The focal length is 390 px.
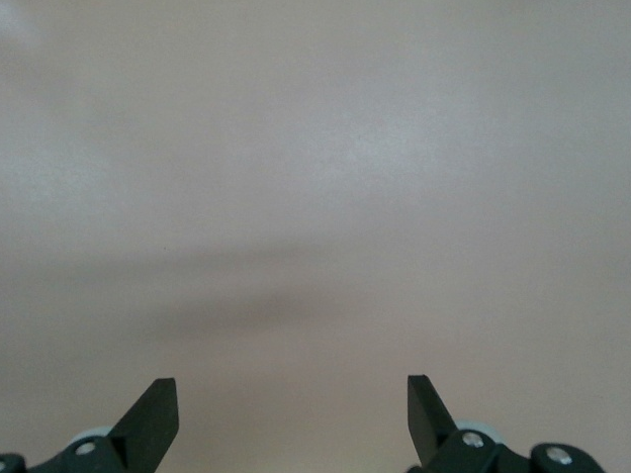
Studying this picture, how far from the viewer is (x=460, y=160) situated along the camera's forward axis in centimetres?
60.9

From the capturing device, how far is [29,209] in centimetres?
62.7

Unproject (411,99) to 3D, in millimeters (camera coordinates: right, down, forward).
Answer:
(147, -210, 598)

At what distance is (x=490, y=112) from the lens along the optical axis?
599 millimetres

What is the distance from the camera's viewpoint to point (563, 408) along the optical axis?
0.660 metres

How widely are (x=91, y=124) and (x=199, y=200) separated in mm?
203

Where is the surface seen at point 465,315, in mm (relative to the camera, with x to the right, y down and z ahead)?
(248, 131, 641)

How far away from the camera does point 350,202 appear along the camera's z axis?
62.0 centimetres

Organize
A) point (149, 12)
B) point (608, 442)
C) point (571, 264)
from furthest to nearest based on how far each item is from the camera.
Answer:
1. point (608, 442)
2. point (571, 264)
3. point (149, 12)

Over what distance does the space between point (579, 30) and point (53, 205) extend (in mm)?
860

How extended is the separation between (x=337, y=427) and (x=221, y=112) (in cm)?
55.5

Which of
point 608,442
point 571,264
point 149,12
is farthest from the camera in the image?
point 608,442

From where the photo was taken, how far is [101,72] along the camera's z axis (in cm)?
59.9

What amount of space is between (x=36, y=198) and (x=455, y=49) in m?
0.696

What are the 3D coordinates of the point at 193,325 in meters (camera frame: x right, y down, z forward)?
(-0.202, 0.149, 0.649)

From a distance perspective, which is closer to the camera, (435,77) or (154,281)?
(435,77)

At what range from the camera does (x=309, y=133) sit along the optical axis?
60.7 centimetres

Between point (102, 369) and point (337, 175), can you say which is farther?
point (102, 369)

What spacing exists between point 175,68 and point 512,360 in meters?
0.719

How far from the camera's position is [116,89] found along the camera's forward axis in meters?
0.602

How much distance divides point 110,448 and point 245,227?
0.530 metres

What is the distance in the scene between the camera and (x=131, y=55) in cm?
59.5

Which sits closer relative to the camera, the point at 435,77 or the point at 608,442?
the point at 435,77
